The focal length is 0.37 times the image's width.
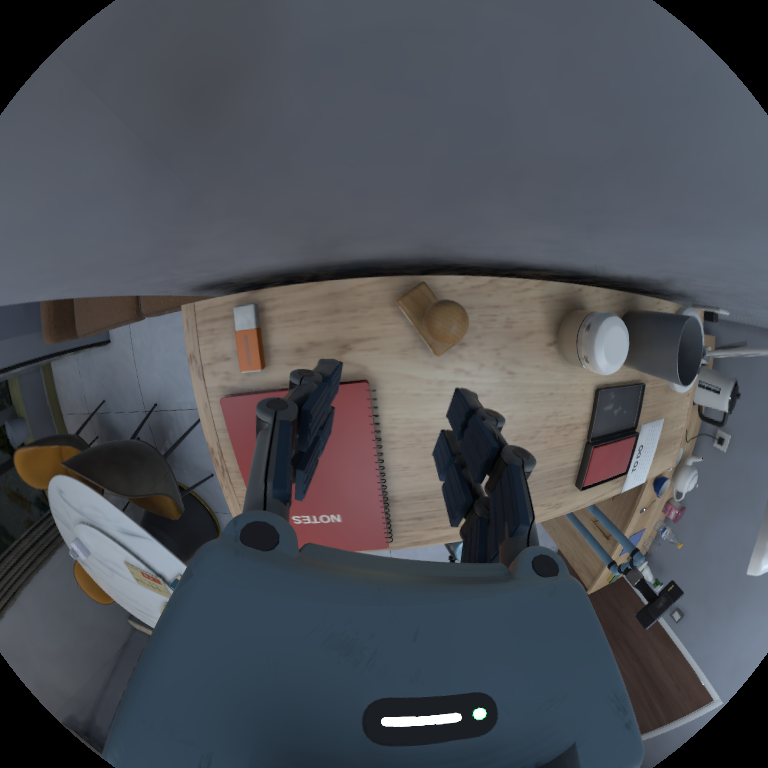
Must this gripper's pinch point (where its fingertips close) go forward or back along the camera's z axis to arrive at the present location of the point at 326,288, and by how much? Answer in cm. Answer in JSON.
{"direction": "forward", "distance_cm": 9.0}

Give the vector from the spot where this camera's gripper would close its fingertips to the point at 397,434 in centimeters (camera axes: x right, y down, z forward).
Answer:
(1.0, 2.7, 12.9)

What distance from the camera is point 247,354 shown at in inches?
9.26

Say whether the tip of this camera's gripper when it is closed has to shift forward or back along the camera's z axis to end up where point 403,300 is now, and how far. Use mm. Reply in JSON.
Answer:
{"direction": "forward", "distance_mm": 80}

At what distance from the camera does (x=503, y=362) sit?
0.866 ft

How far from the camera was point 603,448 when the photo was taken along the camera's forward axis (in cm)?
28.9

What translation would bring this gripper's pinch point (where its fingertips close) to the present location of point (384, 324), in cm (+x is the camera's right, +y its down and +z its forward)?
(-0.3, -7.6, 10.1)

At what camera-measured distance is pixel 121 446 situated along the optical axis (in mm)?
841

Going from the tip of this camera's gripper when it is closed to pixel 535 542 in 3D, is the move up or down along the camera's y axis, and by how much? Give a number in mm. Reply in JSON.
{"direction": "down", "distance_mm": 22}

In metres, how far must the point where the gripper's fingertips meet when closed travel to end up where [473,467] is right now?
0.051

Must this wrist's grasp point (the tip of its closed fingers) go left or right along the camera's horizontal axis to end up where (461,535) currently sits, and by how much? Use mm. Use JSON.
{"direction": "right", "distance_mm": 31}

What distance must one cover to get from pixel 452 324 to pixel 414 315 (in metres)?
0.062

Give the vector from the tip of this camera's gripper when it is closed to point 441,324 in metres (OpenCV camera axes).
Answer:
(0.034, -0.061, 0.030)

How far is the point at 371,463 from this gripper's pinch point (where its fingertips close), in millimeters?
136

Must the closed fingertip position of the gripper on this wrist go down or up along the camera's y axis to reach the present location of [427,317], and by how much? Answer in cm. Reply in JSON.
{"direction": "up", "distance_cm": 6.7}

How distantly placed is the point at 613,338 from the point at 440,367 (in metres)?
0.174

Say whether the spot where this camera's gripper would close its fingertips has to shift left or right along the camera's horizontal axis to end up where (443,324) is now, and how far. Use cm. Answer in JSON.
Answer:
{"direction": "right", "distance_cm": 3.5}

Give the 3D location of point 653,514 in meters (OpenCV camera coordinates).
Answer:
(1.327, 0.643, 0.827)

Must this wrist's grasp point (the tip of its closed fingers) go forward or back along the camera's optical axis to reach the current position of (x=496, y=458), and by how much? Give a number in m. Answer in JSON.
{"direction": "back", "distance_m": 0.038}

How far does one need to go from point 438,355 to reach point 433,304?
0.066 metres
